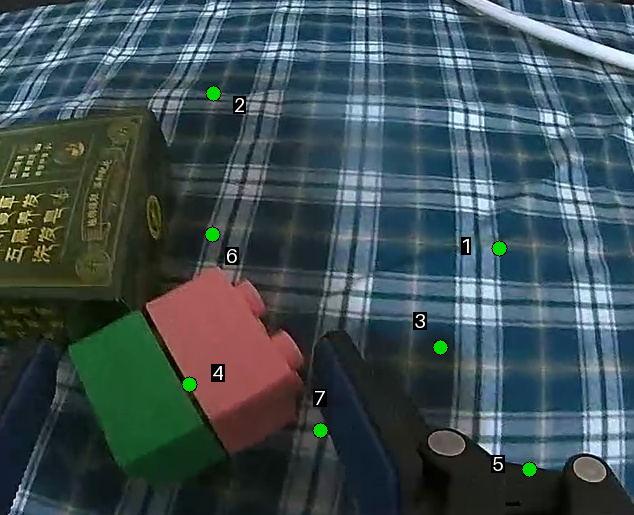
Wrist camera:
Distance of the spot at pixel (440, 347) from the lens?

about 13.7cm

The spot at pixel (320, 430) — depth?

about 12.6cm

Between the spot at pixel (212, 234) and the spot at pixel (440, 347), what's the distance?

about 7.7cm

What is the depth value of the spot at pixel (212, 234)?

about 15.9cm

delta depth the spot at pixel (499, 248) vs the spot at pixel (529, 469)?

about 7.2cm

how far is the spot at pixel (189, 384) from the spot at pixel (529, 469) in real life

about 6.8cm

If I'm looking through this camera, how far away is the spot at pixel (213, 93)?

about 19.7cm

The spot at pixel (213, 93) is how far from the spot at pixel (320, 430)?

about 13.6cm

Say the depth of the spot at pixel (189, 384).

about 10.1cm

